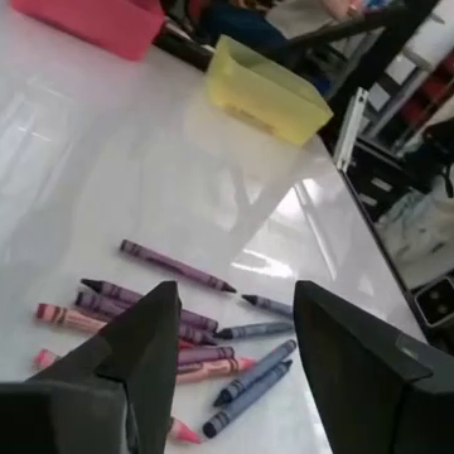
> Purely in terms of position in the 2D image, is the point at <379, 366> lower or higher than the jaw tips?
Lower.
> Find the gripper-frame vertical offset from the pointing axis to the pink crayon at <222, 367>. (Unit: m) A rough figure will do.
Down 0.10 m.
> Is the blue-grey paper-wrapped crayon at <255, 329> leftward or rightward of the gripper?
Right.
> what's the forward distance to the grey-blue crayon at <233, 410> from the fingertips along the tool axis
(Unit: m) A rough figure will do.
0.08 m.
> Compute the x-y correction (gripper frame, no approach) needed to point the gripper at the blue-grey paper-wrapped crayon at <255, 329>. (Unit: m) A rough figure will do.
Right 0.03 m, down 0.11 m.
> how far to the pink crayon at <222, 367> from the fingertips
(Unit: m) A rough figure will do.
0.15 m.
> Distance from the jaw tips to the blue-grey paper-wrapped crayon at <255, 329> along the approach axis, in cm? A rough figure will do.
15 cm.
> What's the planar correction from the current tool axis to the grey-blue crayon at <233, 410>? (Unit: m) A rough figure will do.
Right 0.01 m, down 0.12 m.
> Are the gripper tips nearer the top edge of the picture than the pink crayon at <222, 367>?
Yes.
